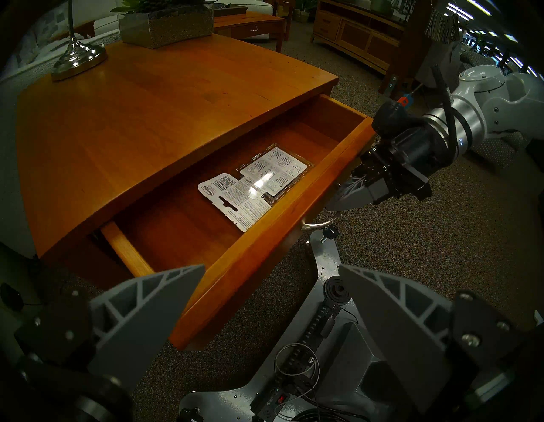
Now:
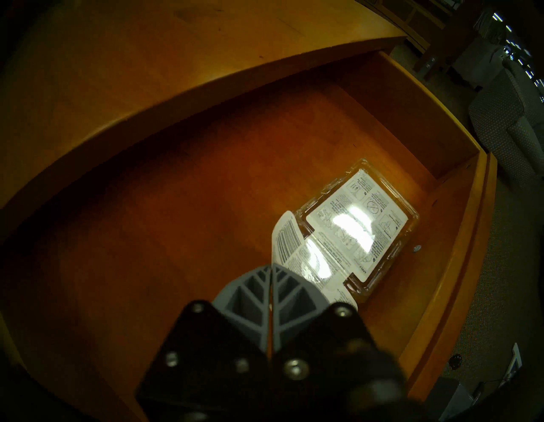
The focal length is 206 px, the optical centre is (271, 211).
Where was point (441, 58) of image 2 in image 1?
[401, 74]
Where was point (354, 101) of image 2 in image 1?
[313, 129]
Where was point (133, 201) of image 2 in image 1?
[190, 199]
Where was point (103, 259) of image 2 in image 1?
[177, 228]
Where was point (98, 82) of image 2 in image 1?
[183, 132]
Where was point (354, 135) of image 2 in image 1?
[315, 149]
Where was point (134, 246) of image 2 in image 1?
[195, 220]
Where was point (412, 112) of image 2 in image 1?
[349, 127]
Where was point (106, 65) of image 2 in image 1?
[183, 125]
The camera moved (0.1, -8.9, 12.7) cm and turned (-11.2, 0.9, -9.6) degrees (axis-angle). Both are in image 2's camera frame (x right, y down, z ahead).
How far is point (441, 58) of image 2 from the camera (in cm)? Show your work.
In image 1: (401, 74)
Lens distortion: too large to triangulate
Estimated depth ≈ 137.8 cm
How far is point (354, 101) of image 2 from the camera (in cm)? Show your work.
In image 1: (313, 129)
Lens distortion: too large to triangulate
Estimated depth ≈ 28.9 cm
